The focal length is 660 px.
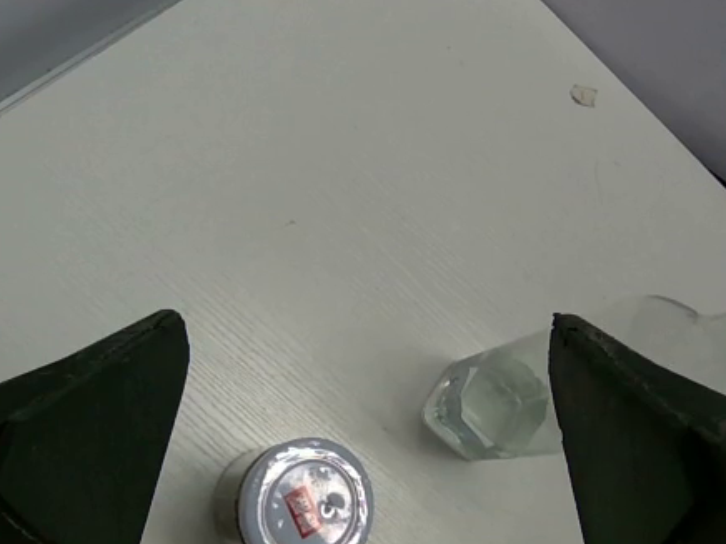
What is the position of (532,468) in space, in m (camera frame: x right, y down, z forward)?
(0.116, 0.135, 0.447)

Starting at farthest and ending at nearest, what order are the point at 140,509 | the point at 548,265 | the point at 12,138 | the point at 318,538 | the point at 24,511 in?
1. the point at 548,265
2. the point at 12,138
3. the point at 318,538
4. the point at 140,509
5. the point at 24,511

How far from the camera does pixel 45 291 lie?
0.375m

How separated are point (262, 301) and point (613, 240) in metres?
0.301

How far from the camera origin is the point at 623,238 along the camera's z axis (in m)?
0.540

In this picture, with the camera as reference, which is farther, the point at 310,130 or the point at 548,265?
the point at 548,265

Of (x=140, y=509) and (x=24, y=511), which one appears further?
(x=140, y=509)

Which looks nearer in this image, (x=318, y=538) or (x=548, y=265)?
(x=318, y=538)

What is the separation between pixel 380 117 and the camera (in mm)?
490

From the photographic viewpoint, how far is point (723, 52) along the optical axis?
0.545 meters

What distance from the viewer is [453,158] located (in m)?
0.502

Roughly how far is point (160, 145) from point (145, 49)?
73 mm

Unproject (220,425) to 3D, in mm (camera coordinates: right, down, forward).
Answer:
(-82, 89, 386)

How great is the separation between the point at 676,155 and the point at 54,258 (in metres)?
0.528

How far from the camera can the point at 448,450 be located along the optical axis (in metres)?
0.431

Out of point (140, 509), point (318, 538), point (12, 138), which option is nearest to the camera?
point (140, 509)

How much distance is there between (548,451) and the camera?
1.180ft

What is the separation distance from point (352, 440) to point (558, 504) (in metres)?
0.155

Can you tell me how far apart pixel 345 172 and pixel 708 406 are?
39.2cm

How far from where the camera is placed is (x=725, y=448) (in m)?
0.072

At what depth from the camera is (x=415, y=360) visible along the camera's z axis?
0.441 m

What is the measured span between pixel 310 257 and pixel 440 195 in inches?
4.56

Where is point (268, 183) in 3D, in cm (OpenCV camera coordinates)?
(-6.3, -6.0, 44.2)
